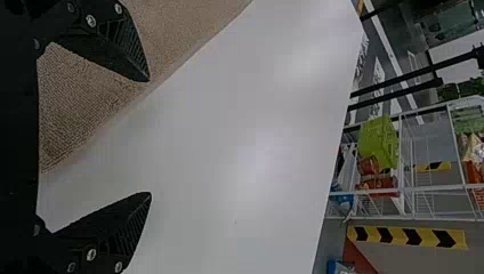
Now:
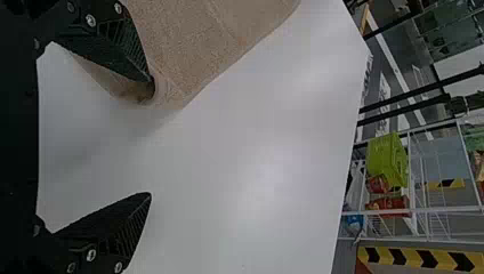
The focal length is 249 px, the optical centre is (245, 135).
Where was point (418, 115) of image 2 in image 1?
[410, 99]
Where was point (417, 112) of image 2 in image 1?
[409, 96]
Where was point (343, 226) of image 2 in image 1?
[333, 206]
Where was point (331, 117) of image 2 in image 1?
[324, 91]
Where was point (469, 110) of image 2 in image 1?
[461, 96]
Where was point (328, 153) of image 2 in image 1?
[320, 125]
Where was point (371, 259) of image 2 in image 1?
[359, 238]
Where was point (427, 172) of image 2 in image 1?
[416, 154]
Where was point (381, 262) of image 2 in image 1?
[369, 240]
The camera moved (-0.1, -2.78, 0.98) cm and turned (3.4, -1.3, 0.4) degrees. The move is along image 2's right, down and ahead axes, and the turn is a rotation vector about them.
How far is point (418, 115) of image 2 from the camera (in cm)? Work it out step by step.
In image 1: (410, 99)
Lens distortion: small
With the camera's turn undone = (410, 99) rotated by (-3.4, 1.3, -0.4) degrees = (417, 112)
Disparity in y = 112 - 115 = -3 px, too small to triangulate
Estimated depth ≈ 561.1 cm
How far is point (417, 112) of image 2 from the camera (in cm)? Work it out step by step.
In image 1: (409, 96)
Lens distortion: small
With the camera's turn undone = (409, 96) rotated by (-3.4, 1.3, -0.4) degrees = (416, 109)
Disparity in y = 109 - 112 = -3 px, too small to triangulate
Estimated depth ≈ 563.9 cm
